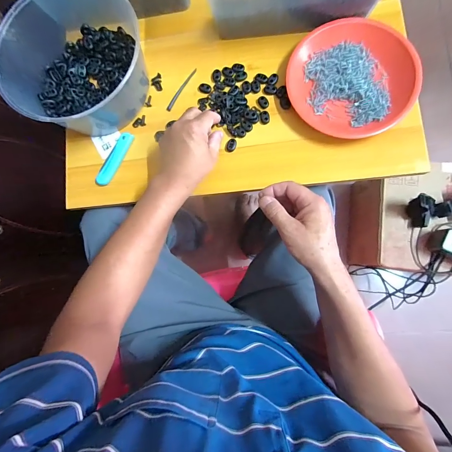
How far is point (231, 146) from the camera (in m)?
0.440
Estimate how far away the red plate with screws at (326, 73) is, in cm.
42.2
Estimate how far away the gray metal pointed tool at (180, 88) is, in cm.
46.5
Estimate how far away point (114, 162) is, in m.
0.460
